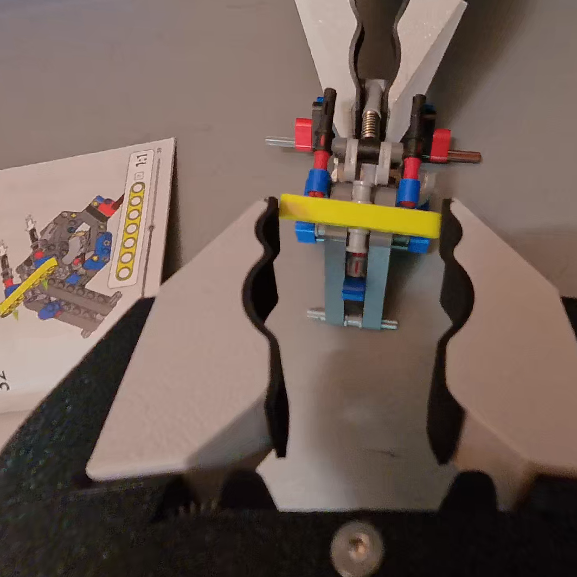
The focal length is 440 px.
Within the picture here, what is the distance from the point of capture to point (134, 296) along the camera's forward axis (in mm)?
210

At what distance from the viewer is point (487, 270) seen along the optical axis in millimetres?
95

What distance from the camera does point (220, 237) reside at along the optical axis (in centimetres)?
11.8

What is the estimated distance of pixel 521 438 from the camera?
0.208 ft

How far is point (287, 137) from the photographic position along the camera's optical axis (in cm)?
22.6

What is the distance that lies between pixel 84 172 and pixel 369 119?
0.165 metres

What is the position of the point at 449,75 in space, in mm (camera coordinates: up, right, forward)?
(113, 85, 209)

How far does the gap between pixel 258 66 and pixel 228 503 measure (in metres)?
0.234

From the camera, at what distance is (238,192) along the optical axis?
226mm

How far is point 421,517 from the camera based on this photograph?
54mm

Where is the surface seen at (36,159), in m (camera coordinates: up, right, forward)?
(0.074, -0.135, 0.262)

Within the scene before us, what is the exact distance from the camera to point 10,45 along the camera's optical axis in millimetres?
289

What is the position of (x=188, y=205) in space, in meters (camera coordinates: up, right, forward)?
(0.044, -0.048, 0.231)

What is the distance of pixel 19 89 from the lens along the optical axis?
0.278m
